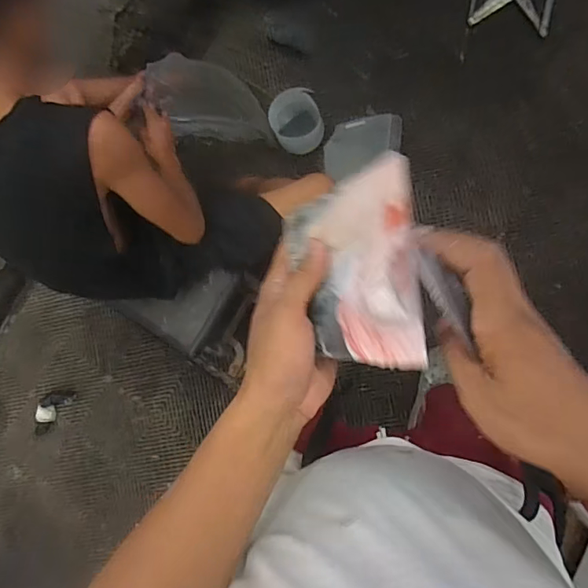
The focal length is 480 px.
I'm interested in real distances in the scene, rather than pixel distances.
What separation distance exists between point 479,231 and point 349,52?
72.4 cm

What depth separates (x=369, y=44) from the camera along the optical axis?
1.516 m

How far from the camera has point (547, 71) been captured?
139.8cm

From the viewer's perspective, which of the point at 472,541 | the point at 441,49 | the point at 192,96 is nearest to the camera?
the point at 472,541

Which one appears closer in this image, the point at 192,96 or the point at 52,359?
the point at 192,96

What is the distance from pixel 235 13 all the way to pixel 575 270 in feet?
4.374

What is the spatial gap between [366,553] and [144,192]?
2.303ft

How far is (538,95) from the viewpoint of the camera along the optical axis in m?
1.413

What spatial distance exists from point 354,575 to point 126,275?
0.852m

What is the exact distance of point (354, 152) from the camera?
55.70 inches

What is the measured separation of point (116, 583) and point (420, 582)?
20.4cm

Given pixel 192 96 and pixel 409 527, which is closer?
pixel 409 527

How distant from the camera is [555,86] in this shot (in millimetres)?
1401

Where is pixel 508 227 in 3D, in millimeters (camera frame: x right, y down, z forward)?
(608, -188, 1349)

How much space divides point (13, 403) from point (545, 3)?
2.029 meters

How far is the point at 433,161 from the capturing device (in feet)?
4.606

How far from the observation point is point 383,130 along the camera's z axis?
4.585 feet

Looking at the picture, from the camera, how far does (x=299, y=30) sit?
155.4cm

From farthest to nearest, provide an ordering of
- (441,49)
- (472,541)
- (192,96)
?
(441,49) → (192,96) → (472,541)

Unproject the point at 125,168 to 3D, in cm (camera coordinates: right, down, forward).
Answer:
(-28.1, -20.9, 79.5)

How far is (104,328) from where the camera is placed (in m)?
1.547

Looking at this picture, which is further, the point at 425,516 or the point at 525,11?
the point at 525,11

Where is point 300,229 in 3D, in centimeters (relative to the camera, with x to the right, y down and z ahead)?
(0.5, -5.2, 37.9)
